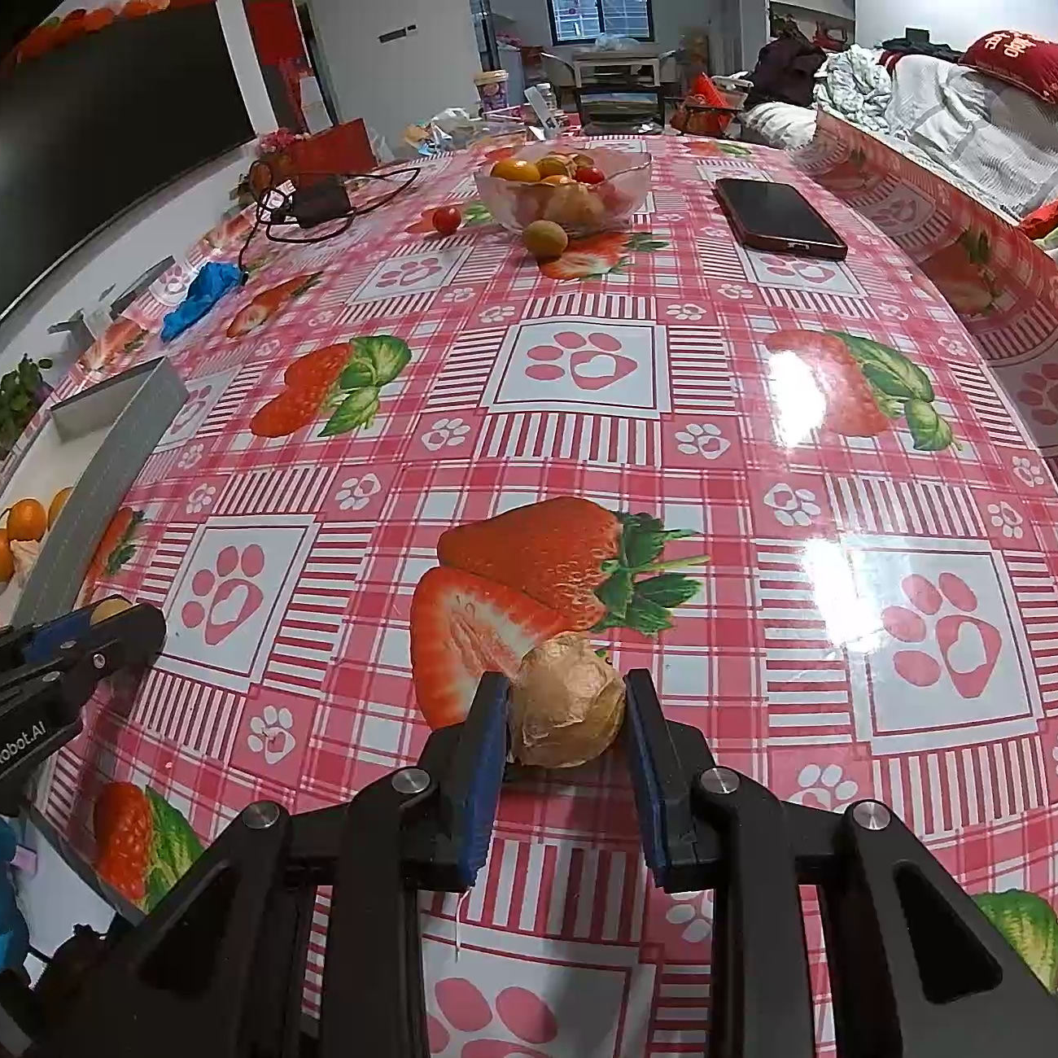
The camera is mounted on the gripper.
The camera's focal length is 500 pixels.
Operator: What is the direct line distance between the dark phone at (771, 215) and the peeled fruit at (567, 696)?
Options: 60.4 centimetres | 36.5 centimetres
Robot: 36.5 centimetres
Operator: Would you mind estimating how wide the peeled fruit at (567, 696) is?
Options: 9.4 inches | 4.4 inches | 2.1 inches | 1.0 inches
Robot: 1.0 inches
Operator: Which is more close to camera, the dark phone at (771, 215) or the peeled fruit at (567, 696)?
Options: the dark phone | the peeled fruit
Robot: the peeled fruit
